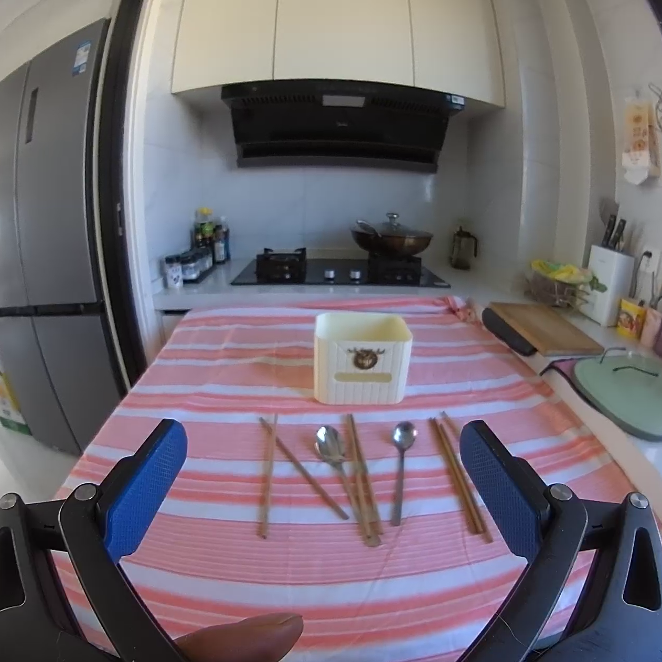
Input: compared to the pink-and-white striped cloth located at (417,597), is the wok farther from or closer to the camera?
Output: farther
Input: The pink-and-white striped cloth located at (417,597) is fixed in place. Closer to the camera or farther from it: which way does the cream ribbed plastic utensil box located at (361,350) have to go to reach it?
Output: closer
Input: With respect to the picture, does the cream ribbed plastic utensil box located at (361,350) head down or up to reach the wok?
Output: up
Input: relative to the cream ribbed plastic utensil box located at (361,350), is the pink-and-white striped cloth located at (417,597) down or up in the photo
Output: down
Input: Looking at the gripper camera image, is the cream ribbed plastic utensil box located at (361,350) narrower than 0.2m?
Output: yes
